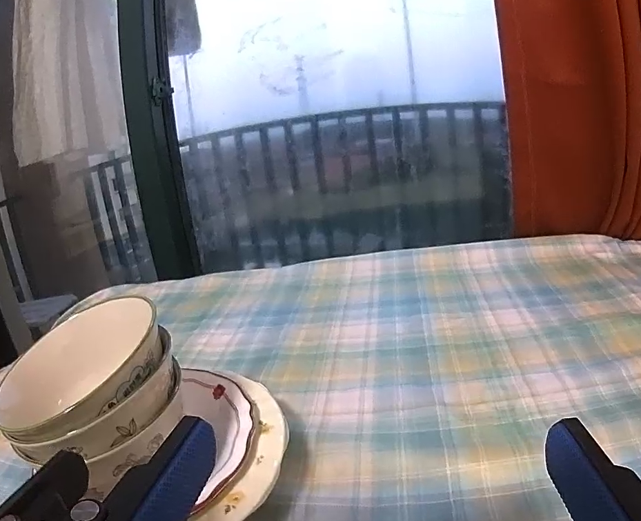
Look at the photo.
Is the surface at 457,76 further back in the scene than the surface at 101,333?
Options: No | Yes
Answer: Yes
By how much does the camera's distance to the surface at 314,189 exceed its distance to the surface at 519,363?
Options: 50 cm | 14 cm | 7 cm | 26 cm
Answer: 50 cm
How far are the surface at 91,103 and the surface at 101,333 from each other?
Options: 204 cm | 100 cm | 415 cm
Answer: 100 cm
